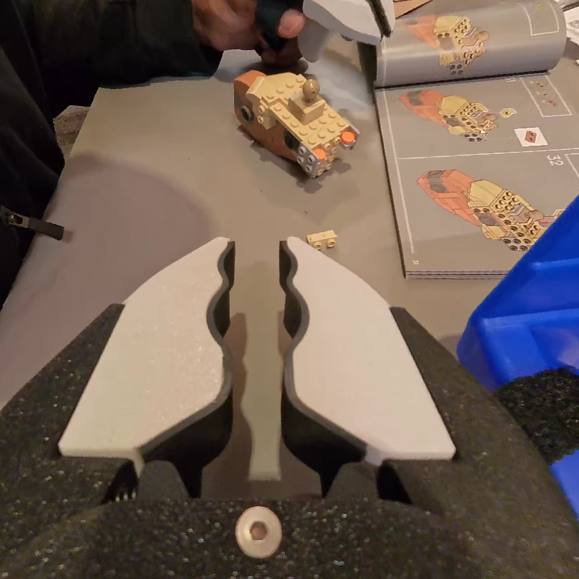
Input: Using depth, how far is the spot at (395, 479) from the spot at (125, 128)? Use inches. Just the number.
Output: 13.7
Input: Using depth, how far is the spot at (353, 392) from the spot at (164, 411)? Use inches. Just the number.
Output: 1.4
Input: Using depth, how far is the spot at (150, 434) from the spot at (350, 319)? Use inches. Just the number.
Output: 2.0
Input: Distance of the spot at (164, 411) from the lens? Use inches. Just the number.
Output: 2.7
Input: Looking at this photo, would you say the spot at (395, 479) is nearer to the camera than the spot at (321, 235)?
Output: Yes.
Input: What's the distance to the spot at (125, 128) from the camera position? Use inches. Just the number.
Output: 12.5
Input: distance from camera to the spot at (150, 434)? Use inches. Just the number.
Output: 2.6
Input: From this vantage point, how far off is the spot at (350, 319)? Use inches. Just the number.
Output: 3.7
